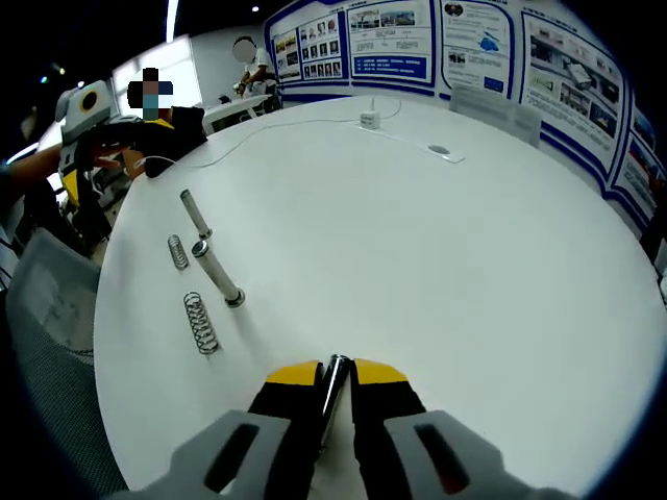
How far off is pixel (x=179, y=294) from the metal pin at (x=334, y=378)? 15.4 centimetres
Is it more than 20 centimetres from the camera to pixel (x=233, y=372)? no
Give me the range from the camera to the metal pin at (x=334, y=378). 10.7 centimetres
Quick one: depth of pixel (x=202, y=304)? 14.8 centimetres
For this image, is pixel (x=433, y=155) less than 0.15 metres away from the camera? no
